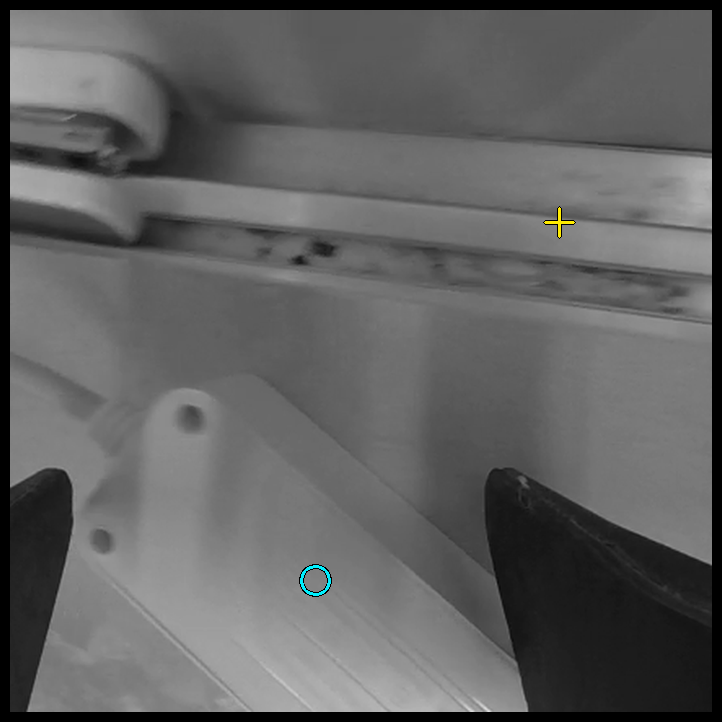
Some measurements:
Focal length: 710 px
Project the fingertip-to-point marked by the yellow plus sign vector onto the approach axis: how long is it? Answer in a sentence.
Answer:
Projected onto the approach axis, the distance from the fingertips to the point marked by the yellow plus sign comes to 4.9 cm.
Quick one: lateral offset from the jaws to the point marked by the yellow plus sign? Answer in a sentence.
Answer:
The TCP must translate sideways to align with the point marked by the yellow plus sign, by 6.3 cm to the right.
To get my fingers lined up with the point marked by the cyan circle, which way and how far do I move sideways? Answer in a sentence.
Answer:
Lining my fingers up with the point marked by the cyan circle takes a sideways move of 0.8 cm to the right.
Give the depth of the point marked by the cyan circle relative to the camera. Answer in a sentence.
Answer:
The estimated depth of the point marked by the cyan circle from the camera is 14.4 cm.
